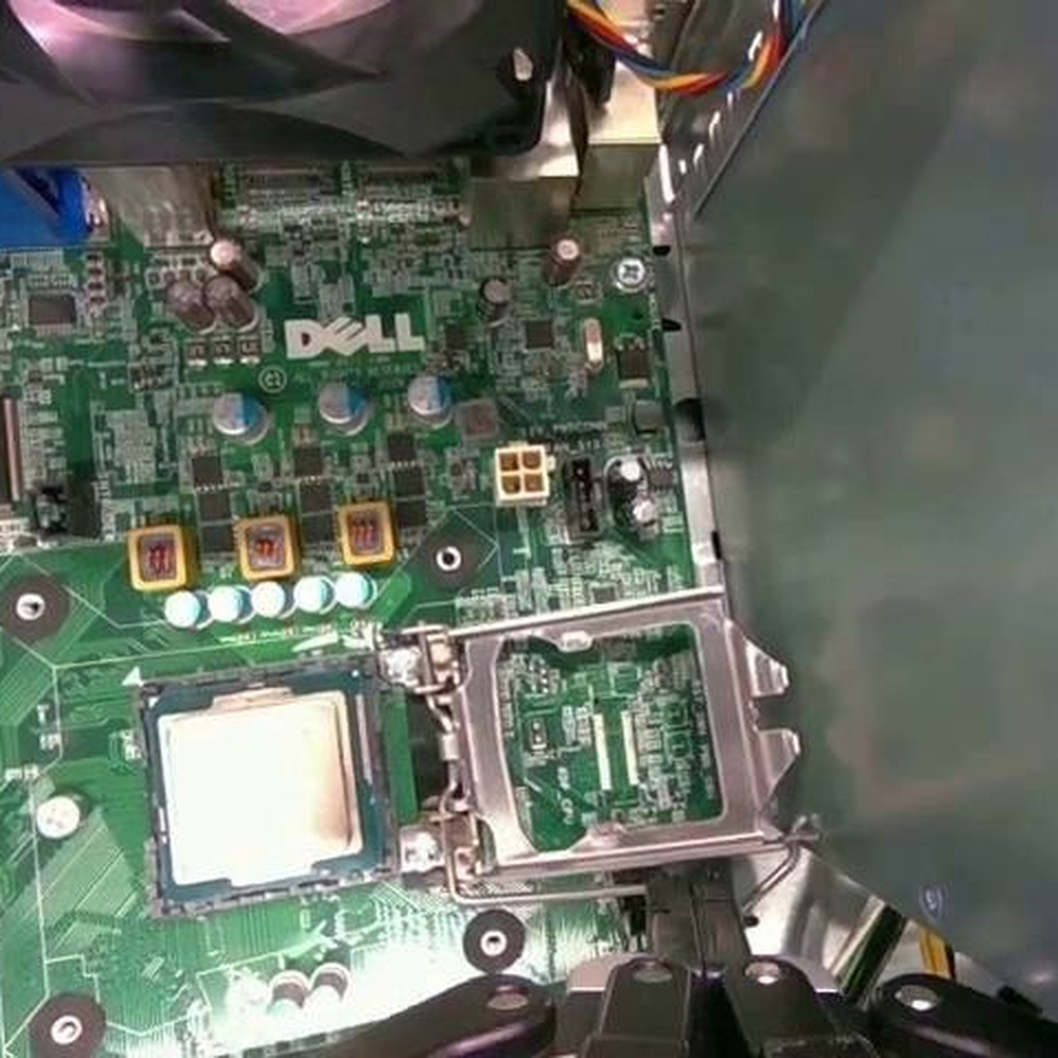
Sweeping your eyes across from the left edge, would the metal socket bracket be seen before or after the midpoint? after
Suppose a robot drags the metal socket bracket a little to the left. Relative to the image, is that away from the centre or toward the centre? toward the centre
